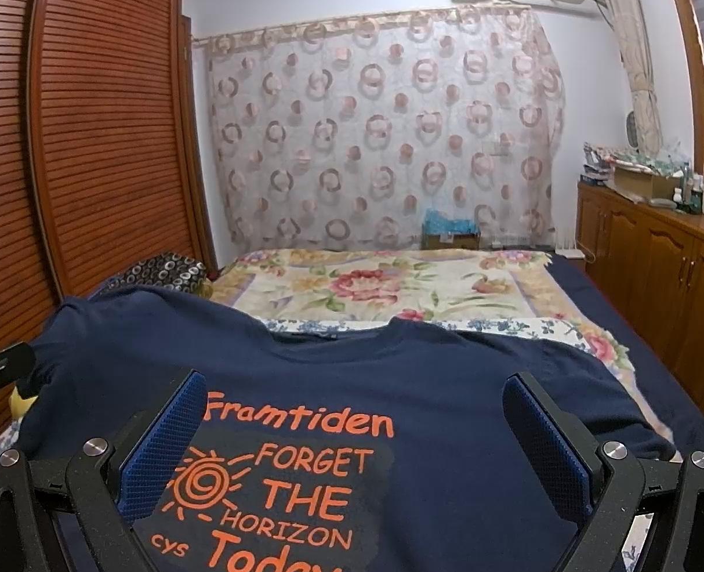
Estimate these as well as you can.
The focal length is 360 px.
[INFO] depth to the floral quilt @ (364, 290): 124 centimeters.
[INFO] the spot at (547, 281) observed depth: 116 centimeters.
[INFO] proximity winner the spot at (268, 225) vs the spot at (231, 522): The spot at (231, 522).
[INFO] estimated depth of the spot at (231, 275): 137 centimeters.
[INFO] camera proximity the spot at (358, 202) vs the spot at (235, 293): The spot at (235, 293).
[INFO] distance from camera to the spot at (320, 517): 21 centimeters.
